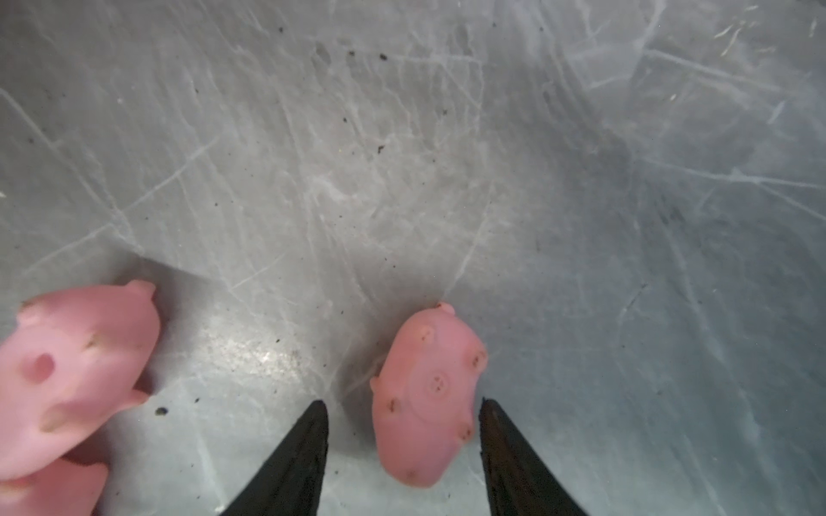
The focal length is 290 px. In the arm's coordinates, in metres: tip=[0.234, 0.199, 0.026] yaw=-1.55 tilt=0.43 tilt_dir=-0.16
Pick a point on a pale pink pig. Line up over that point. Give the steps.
Pale pink pig: pixel (423, 385)
Going straight down, the gripper lands at: (399, 414)
Error right in the image ≈ 0.005 m
Error up in the image ≈ 0.015 m
Image right, in the arm's axes = (cos(yaw), sin(yaw)) = (cos(-1.55), sin(-1.55)) = (0.021, -1.000)
Image up, in the arm's axes = (-sin(yaw), cos(yaw)) = (1.000, 0.021)
Move = error right × image right + error up × image up = 0.005 × (0.021, -1.000) + 0.015 × (1.000, 0.021) = (0.015, -0.005) m
Target = tip + move = (0.234, 0.199) + (0.015, -0.005) = (0.249, 0.194) m
Length of the move = √(0.015² + (-0.005)²) = 0.016 m
Lined up before moving (within 0.02 m)? 0.016 < 0.02, so yes
